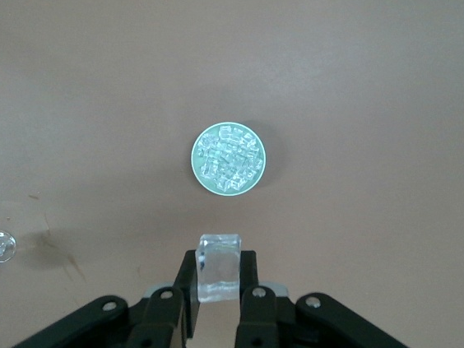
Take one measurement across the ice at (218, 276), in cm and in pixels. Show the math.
Physical size ≈ 3.1 cm
Edge pixels: (218, 234), (218, 300)
Size in the image = 300 − 234 = 66 px
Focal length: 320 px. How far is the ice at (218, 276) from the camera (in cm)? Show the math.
Depth = focal length × physical size / size in the image = 320 × 3.1 / 66 = 15.0 cm
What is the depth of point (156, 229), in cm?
64.5
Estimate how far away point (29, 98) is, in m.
0.617
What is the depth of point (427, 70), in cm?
59.8
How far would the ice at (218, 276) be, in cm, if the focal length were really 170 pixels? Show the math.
Depth = focal length × physical size / size in the image = 170 × 3.1 / 66 = 8.0 cm
